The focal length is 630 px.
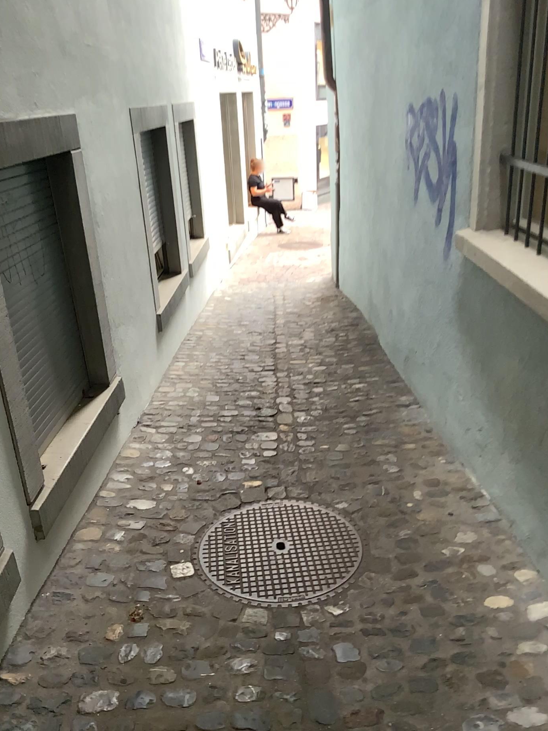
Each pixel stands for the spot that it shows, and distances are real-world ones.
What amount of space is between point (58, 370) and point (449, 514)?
6.01ft

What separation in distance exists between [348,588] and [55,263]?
1882 millimetres

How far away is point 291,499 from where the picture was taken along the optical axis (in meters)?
3.01

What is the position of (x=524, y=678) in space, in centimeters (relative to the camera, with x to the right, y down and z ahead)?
(76, 95, 193)

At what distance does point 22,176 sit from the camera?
8.24 ft

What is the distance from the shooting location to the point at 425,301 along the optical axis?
3724 mm

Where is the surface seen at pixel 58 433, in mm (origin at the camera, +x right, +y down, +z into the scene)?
(-933, 294, 2753)

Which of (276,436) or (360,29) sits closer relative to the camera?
(276,436)

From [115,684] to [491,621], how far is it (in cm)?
124

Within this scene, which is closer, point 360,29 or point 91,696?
point 91,696

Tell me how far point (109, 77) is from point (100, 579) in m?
2.57

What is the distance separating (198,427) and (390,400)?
46.7 inches

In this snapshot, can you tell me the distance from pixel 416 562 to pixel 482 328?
1.08 meters

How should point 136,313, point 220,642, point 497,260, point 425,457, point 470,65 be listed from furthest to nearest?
point 136,313 > point 425,457 > point 470,65 > point 497,260 > point 220,642

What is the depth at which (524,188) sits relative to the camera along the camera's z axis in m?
2.71

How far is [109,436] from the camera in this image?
3206mm

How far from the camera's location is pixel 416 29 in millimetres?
3541

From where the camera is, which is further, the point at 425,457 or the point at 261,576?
the point at 425,457

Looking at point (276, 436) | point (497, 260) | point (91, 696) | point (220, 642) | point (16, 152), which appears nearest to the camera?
point (91, 696)

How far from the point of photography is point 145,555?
260 cm

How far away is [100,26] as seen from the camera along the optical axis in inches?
131

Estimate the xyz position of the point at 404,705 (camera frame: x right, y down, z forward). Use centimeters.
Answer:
(39, 100, 188)

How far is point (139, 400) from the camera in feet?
12.9
